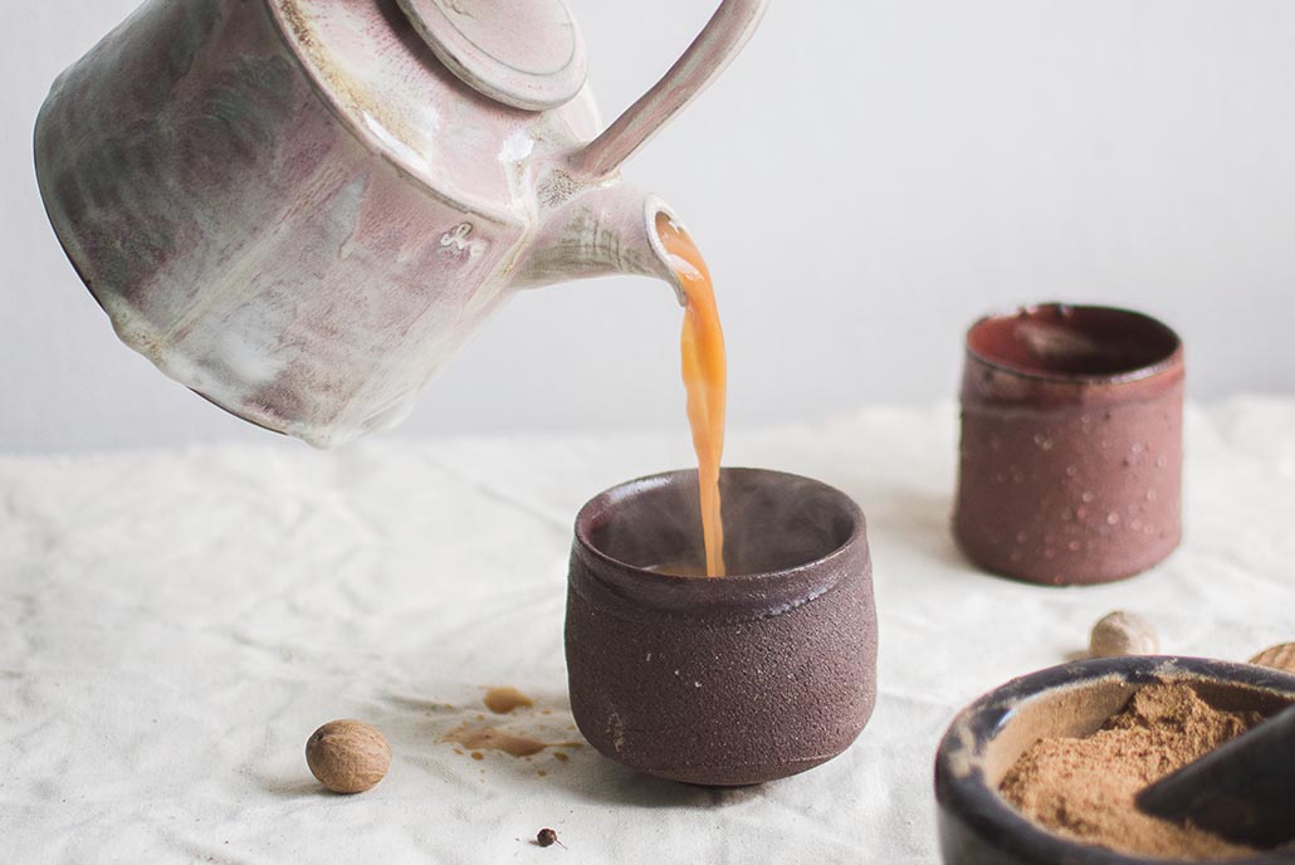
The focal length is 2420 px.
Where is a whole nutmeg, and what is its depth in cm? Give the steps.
Location: (347, 754)
Edge pixels: (306, 749), (390, 762)
Size in pixels = sqrt((390 - 306)^2 + (762 - 749)^2) = 85 px
Real size ≈ 2.4 cm
Depth = focal length * real size / size in pixels = 2420 * 2.4 / 85 = 68.3 cm
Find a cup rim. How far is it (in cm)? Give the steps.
Location: (709, 580)
Edge pixels: (575, 526), (865, 531)
Size in pixels = sqrt((865 - 575)^2 + (531 - 526)^2) = 290 px
Real size ≈ 8.4 cm
Depth = focal length * real size / size in pixels = 2420 * 8.4 / 290 = 70.1 cm
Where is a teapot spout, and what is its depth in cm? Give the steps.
Location: (599, 239)
Edge pixels: (518, 263), (677, 218)
Size in pixels = sqrt((677 - 518)^2 + (263 - 218)^2) = 165 px
Real size ≈ 4.4 cm
Depth = focal length * real size / size in pixels = 2420 * 4.4 / 165 = 64.5 cm
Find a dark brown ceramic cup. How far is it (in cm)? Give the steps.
Location: (722, 633)
Edge pixels: (566, 650), (871, 606)
Size in pixels = sqrt((871 - 566)^2 + (650 - 606)^2) = 308 px
Real size ≈ 8.5 cm
Depth = focal length * real size / size in pixels = 2420 * 8.5 / 308 = 66.8 cm
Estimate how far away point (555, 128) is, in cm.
64.7
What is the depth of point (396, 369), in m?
0.650
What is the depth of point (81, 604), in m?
0.819
